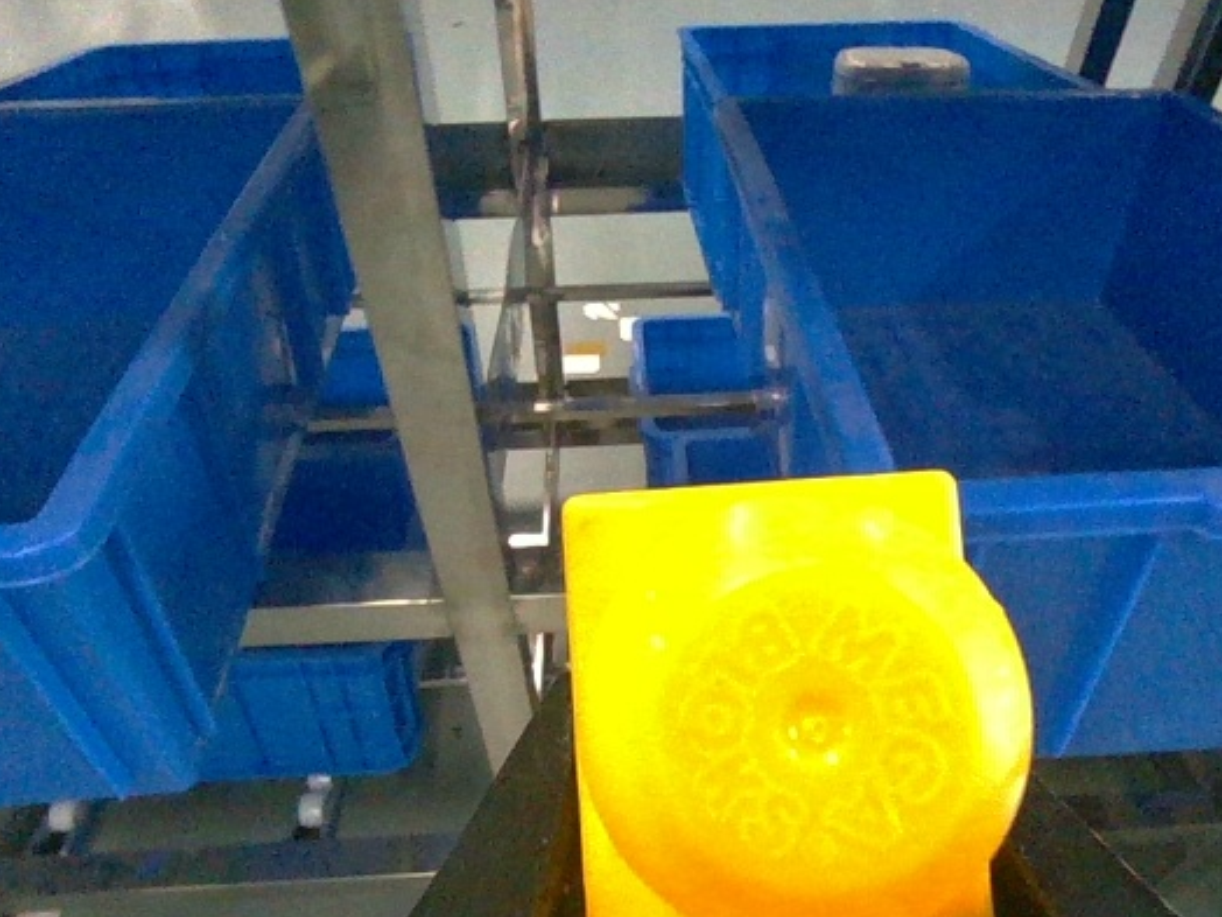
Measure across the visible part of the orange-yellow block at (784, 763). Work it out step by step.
Physical size: about 3.2 cm
Endpoints: (577, 774), (1031, 751)
Apparent size = sqrt((1031 - 577)^2 + (774 - 751)^2) = 455 px
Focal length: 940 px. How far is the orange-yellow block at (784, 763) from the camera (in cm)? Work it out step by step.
Depth = focal length * physical size / apparent size = 940 * 3.2 / 455 = 6.6 cm
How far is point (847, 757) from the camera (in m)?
0.063
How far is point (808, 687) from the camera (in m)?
0.064
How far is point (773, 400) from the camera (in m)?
0.530
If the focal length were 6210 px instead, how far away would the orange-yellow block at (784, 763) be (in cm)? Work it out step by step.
Depth = focal length * physical size / apparent size = 6210 * 3.2 / 455 = 43.7 cm
